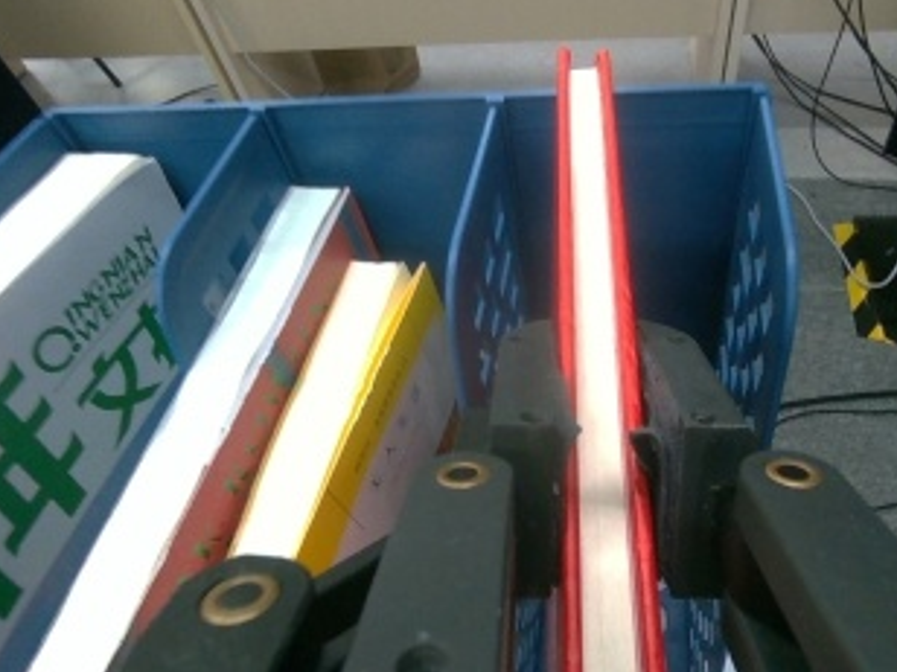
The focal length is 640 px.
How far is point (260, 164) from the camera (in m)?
0.213
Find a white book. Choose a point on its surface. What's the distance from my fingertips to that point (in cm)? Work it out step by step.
Where the fingertips would meet: at (585, 366), depth ≈ 11.2 cm
White book: at (45, 356), depth ≈ 20.3 cm
Ahead = object depth - fingertip depth = 20.3 - 11.2 = 9.1 cm
Right of the fingertips ≈ -16.7 cm
Down from the fingertips ≈ 0.2 cm
Distance = sqrt(ahead^2 + right^2 + down^2) = sqrt(9.1^2 + (-16.7)^2 + 0.2^2) = 19.0 cm
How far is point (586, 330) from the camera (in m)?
0.111
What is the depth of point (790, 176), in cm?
151.4
